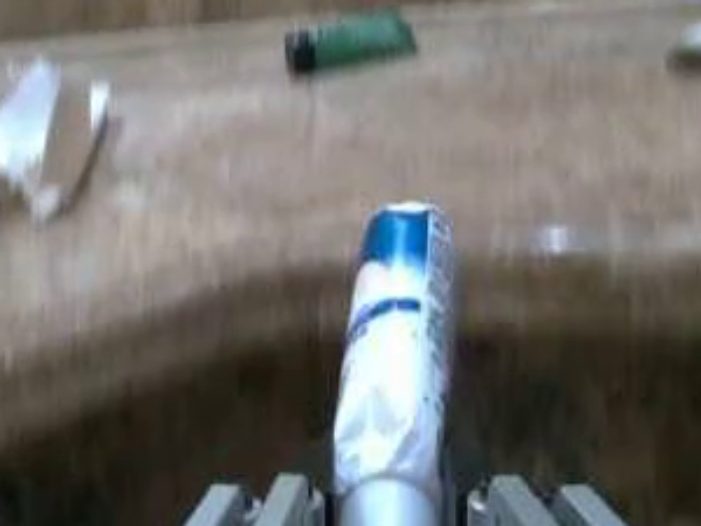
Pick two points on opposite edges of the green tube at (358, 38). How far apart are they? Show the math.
True size ≈ 9.8 cm
Edges: (287, 52), (411, 28)
Size in pixels = √((411 − 287)² + (52 − 28)²) = 126 px
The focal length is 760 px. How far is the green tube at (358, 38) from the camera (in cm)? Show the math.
Depth = focal length × true size / size in pixels = 760 × 9.8 / 126 = 59.1 cm
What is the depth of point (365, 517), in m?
0.181
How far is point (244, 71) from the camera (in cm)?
59.6
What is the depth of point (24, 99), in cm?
40.0
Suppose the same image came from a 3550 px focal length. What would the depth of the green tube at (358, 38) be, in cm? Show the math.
Depth = focal length × true size / size in pixels = 3550 × 9.8 / 126 = 276.1 cm
